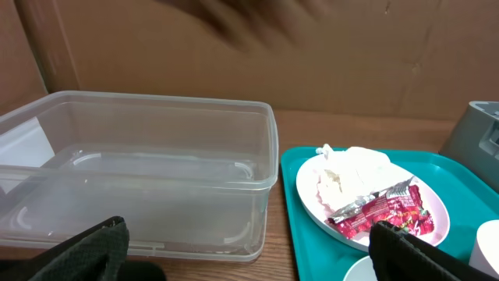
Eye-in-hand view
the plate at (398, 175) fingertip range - 35.4 centimeters.
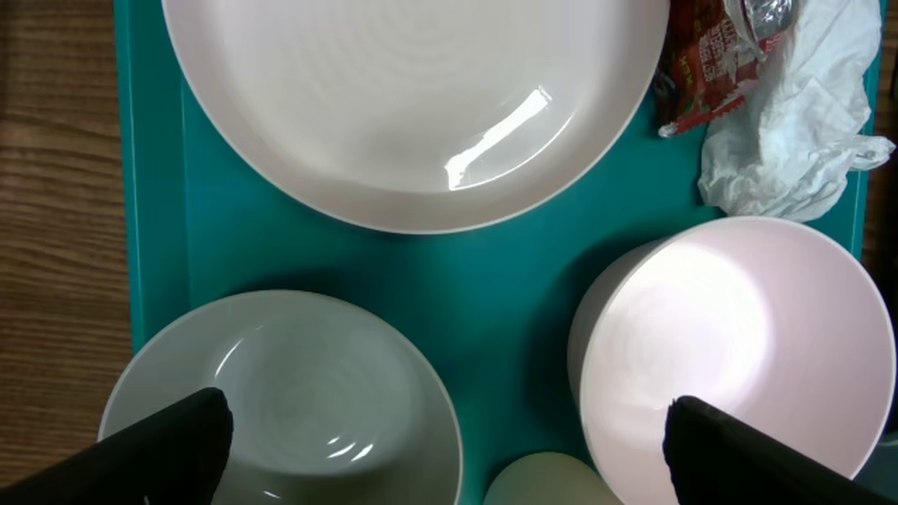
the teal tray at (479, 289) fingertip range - 10.4 centimeters.
